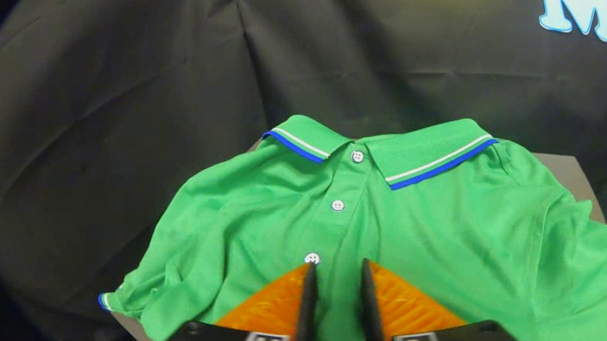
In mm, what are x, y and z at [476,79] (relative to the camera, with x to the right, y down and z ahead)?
(478, -302, 571)

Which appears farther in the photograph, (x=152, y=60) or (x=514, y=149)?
(x=152, y=60)

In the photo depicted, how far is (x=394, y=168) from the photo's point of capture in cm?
18.2

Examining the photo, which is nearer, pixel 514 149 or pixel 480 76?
pixel 514 149

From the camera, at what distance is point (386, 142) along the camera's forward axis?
0.201m

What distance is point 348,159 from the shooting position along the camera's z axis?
192 millimetres

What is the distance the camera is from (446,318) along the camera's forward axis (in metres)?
0.069

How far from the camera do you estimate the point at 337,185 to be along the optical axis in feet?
0.610

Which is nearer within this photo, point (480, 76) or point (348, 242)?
point (348, 242)

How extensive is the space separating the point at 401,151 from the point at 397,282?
0.121m

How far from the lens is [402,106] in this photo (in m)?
0.735

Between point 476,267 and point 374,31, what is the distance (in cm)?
72.6

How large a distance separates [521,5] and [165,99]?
1.004m

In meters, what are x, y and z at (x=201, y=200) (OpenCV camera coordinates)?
(-0.088, 0.029, 0.209)

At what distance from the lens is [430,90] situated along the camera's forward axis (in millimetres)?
661

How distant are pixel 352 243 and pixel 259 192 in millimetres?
89

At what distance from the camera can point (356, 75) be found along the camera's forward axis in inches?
28.35
